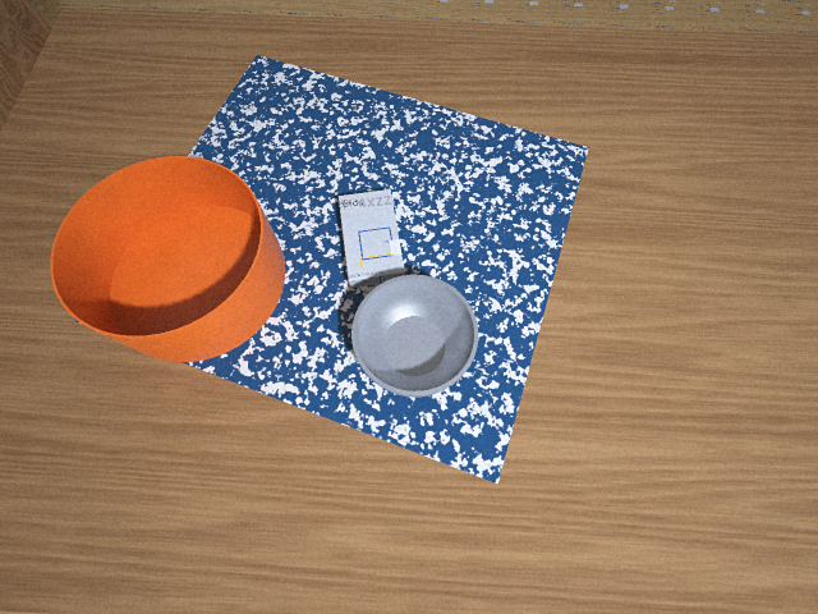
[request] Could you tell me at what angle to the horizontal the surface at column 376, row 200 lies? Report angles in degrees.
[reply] approximately 0 deg
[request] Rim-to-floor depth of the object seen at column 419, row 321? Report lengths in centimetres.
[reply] approximately 4.2 cm
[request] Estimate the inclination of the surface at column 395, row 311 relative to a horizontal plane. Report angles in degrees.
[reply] approximately 43 deg
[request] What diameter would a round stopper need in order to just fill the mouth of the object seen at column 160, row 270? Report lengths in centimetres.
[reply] approximately 17.7 cm
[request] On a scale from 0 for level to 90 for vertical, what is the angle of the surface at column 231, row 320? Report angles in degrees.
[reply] approximately 90 deg
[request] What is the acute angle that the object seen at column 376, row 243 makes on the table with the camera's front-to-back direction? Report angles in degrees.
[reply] approximately 10 deg
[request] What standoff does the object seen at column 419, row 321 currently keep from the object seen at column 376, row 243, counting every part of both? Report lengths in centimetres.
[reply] approximately 2.1 cm
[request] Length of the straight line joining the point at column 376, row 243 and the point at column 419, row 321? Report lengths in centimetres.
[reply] approximately 9.2 cm
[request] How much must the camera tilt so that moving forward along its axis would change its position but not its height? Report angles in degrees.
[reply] approximately 68 deg
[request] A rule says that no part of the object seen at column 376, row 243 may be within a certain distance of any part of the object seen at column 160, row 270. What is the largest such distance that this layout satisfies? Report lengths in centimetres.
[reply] approximately 6.5 cm
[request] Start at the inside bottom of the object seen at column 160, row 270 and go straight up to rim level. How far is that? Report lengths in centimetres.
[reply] approximately 7.6 cm
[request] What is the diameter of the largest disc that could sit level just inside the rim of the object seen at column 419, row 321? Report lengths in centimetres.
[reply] approximately 10.4 cm
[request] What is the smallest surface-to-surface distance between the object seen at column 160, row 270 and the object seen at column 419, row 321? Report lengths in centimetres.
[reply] approximately 9.0 cm
